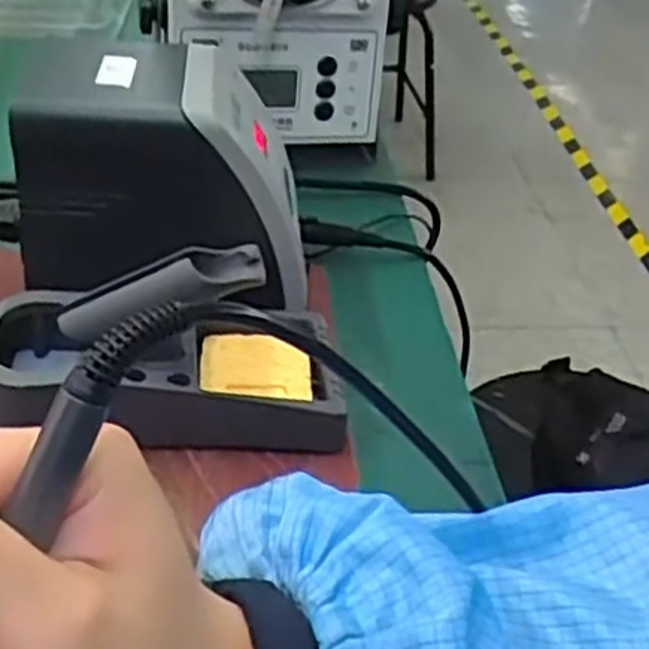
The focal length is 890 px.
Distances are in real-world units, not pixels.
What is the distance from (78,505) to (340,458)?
21.4 cm

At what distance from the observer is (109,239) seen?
46.8 centimetres

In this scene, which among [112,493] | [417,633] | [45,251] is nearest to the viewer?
[112,493]

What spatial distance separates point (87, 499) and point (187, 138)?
0.832ft

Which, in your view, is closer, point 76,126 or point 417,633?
point 417,633

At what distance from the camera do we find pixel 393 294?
542 millimetres

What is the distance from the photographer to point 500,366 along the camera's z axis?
1.74 m

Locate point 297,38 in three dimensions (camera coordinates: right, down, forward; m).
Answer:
(-0.018, -0.198, 0.605)

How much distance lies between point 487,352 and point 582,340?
0.20m

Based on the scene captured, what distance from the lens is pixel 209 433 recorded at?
16.50 inches

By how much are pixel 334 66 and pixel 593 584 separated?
424 millimetres

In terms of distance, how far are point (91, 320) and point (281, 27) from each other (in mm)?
289

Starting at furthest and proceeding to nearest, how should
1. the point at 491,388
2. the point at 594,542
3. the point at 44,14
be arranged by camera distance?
the point at 491,388 → the point at 44,14 → the point at 594,542

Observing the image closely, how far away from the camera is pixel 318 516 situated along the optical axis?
0.29 meters

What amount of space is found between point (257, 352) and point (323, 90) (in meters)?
0.26

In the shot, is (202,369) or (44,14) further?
(44,14)

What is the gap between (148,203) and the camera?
456 millimetres

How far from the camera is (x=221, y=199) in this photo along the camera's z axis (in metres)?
0.46

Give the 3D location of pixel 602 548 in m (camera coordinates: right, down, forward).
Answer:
(0.097, 0.078, 0.320)

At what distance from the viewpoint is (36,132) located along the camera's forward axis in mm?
428

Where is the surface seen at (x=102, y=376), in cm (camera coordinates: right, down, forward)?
(-5.2, 1.2, 21.0)

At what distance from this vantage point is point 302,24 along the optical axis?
0.60 meters

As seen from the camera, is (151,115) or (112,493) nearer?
(112,493)
